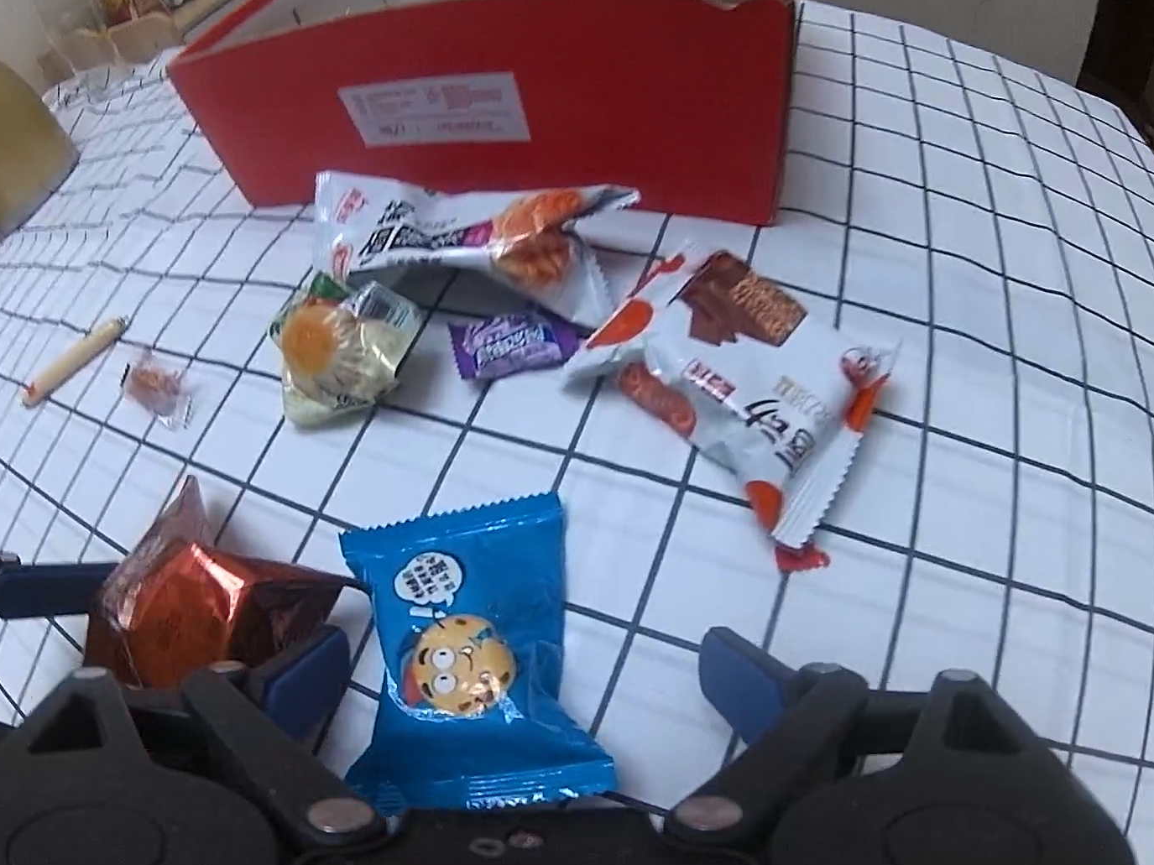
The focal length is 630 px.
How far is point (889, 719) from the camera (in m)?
0.077
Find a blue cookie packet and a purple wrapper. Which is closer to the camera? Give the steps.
Blue cookie packet: at (473, 726), depth ≈ 14.0 cm
Purple wrapper: at (497, 347), depth ≈ 21.5 cm
Comparison: 14.0 < 21.5
Answer: blue cookie packet
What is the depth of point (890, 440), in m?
0.183
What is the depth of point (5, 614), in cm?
14.3
